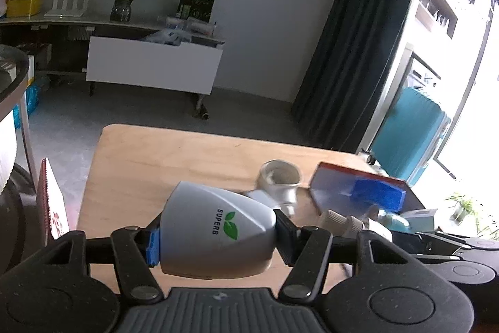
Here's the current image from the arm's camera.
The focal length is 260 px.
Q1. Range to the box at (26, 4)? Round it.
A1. 87 cm from the camera.

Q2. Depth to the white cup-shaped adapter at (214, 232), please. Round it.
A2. 12 cm, roughly.

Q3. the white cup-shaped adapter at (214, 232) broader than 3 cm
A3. Yep

